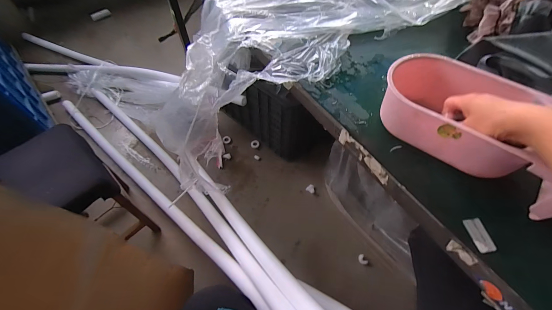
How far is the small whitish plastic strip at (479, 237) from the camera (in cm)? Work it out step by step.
Opposite edges: (469, 218), (489, 252)
Real size ≈ 5.5 cm
Size in the image = sqrt((489 - 469)^2 + (252 - 218)^2) = 39 px
Focal length ≈ 260 px
Distance = focal length * real size / size in the image = 260 * 5.5 / 39 = 36.7 cm
